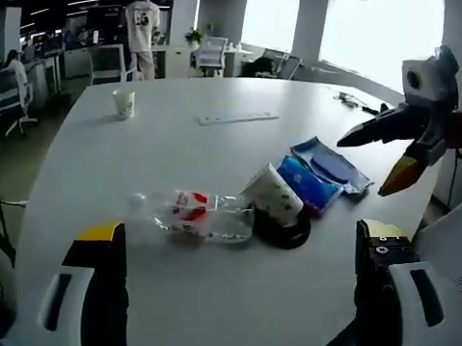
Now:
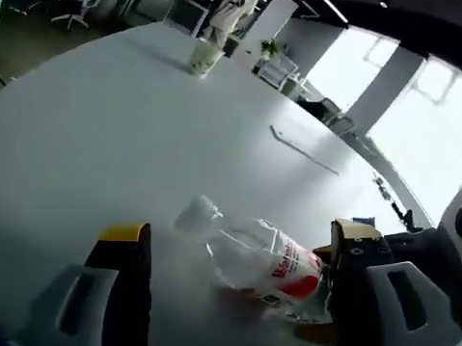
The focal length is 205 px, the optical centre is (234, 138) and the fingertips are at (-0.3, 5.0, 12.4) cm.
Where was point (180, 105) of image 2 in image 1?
[122, 148]
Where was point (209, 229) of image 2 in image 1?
[144, 206]
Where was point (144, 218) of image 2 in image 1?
[117, 221]
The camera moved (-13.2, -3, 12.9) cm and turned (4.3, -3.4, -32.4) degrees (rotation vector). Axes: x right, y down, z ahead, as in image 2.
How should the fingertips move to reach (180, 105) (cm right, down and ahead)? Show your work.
Match in image 1: (122, 148)
Lens distortion: too large to triangulate
Depth ≈ 31.1 cm
Right of the camera ≈ -8.5 cm
Down from the camera ≈ -5.3 cm
From the fingertips = (right, down, depth) - fingertips = (-8.5, -5.3, 31.1) - (-0.3, 5.0, 12.4) = (-8.2, -10.3, 18.7) cm
Between the fingers? no
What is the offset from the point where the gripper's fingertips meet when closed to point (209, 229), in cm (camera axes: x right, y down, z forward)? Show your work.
Match in image 1: (144, 206)
Lens distortion: too large to triangulate
Depth ≈ 13.0 cm
Right of the camera ≈ -1.7 cm
Down from the camera ≈ 6.3 cm
From the fingertips = (right, down, depth) - fingertips = (-1.7, 6.3, 13.0) - (-0.3, 5.0, 12.4) = (-1.4, 1.3, 0.6) cm
Between the fingers? maybe
